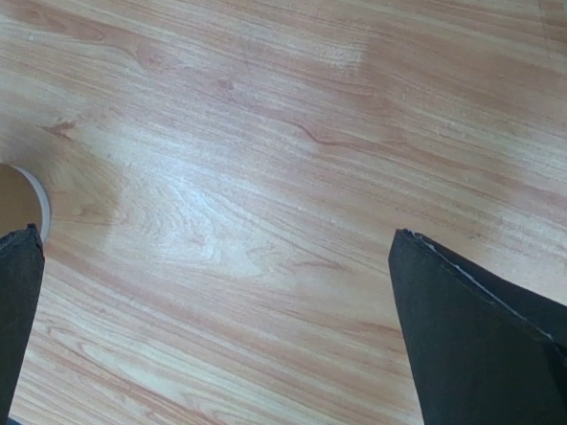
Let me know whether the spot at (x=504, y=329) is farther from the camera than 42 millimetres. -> yes
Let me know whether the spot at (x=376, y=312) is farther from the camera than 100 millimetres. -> yes
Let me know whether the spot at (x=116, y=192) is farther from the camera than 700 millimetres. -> no
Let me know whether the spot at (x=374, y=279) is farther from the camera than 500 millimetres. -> no
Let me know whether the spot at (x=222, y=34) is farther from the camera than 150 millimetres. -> yes
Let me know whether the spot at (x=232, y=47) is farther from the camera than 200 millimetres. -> yes
